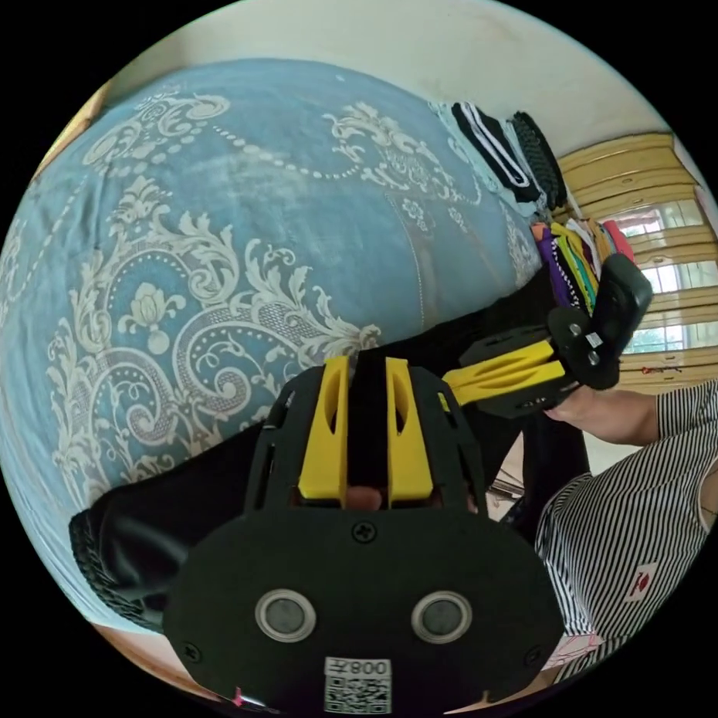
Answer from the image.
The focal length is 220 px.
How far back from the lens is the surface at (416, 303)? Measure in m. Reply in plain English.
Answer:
Close to 0.333 m.
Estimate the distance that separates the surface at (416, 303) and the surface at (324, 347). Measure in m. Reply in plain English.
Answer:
It's about 0.169 m.
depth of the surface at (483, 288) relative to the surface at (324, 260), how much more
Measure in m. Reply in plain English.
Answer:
By about 0.164 m.
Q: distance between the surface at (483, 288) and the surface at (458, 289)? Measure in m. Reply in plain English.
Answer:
approx 0.104 m
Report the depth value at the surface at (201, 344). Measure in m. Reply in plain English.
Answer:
0.196 m from the camera.
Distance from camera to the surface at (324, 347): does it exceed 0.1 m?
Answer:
yes
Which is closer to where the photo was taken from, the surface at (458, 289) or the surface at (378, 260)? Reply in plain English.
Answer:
The surface at (378, 260).
